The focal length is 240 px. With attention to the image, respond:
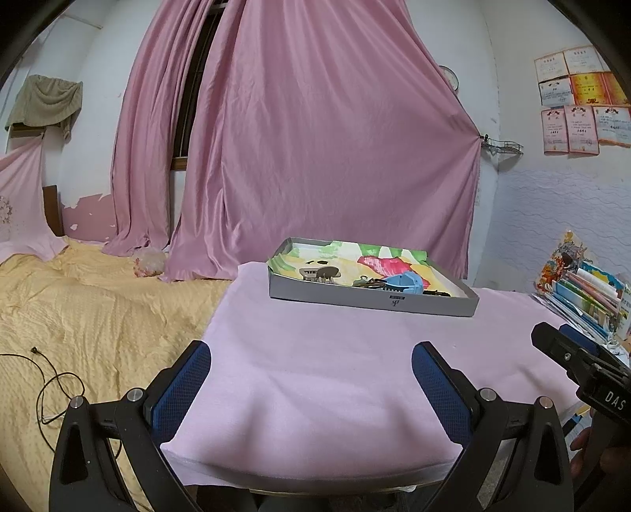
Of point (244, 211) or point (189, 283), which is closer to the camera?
point (189, 283)

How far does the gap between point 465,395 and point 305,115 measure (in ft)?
4.061

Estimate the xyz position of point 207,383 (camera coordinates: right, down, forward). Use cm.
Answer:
(-8.8, 9.2, 17.7)

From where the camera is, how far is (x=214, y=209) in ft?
3.238

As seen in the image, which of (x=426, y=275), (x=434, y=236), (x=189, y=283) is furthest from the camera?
(x=434, y=236)

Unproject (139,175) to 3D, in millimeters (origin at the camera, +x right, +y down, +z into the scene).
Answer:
(-1083, -626, 1146)

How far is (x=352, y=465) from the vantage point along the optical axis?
124 millimetres

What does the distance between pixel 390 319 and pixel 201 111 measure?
3.969 feet

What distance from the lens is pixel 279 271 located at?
38.6cm

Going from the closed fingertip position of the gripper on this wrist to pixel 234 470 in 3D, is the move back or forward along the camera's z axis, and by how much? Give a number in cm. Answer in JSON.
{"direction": "back", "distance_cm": 2.1}

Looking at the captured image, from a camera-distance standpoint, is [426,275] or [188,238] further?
[188,238]

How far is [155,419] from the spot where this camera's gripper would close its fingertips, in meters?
0.091

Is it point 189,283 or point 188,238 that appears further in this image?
point 188,238

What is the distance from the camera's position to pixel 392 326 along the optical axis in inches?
12.06

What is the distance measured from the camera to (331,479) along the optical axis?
11.4cm

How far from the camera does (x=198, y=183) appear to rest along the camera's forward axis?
998 mm

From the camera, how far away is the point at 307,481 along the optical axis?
11.1 centimetres

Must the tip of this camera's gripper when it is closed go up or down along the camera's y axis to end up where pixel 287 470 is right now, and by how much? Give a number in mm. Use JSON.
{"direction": "down", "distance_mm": 90}

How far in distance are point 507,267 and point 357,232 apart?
3.125 feet

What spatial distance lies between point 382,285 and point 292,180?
2.804 feet

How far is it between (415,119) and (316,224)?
2.585ft

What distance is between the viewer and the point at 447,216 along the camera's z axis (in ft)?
3.741

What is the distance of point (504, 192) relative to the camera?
43.71 inches

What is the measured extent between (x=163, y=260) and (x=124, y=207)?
2.197ft

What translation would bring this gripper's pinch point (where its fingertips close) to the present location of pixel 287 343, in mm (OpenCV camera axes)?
(-26, 38, 118)

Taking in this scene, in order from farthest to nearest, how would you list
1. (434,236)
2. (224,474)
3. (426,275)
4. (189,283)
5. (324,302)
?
(434,236), (189,283), (426,275), (324,302), (224,474)

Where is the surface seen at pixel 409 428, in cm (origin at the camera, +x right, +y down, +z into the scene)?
(7.8, 12.4, 15.5)
